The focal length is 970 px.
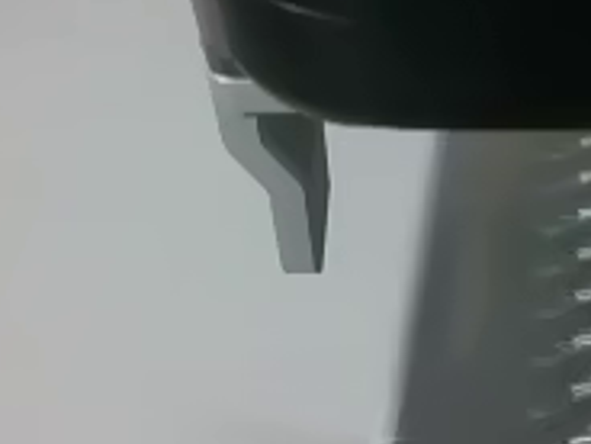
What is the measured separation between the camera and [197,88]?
44.9 centimetres

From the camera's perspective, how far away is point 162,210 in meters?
0.40

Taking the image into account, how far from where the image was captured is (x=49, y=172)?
0.41 m

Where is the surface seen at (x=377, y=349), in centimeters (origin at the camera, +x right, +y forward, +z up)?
(2.9, 35.1, -4.6)

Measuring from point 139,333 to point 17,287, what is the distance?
0.05 m

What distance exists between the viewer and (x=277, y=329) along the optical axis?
0.36m

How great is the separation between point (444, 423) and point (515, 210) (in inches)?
3.85

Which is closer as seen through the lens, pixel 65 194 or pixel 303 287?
pixel 303 287

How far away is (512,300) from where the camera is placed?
0.35 m

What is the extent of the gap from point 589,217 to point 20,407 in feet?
0.72

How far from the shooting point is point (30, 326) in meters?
0.36

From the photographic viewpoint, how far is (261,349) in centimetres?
35.3

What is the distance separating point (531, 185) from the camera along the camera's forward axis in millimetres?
388

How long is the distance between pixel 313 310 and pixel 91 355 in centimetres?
7.8

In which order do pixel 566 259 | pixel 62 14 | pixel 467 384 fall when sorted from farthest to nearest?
pixel 62 14, pixel 566 259, pixel 467 384

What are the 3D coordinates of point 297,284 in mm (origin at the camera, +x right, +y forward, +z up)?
(1, 371, -24)

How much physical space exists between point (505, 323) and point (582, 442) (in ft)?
0.17

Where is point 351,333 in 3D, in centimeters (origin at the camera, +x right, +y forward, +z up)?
(2.0, 35.6, -4.0)

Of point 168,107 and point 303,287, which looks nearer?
point 303,287

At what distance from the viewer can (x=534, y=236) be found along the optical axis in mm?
372

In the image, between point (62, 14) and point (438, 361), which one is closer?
point (438, 361)

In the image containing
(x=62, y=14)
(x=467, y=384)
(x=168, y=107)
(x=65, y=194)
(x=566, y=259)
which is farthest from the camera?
(x=62, y=14)

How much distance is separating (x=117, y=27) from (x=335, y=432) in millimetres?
239
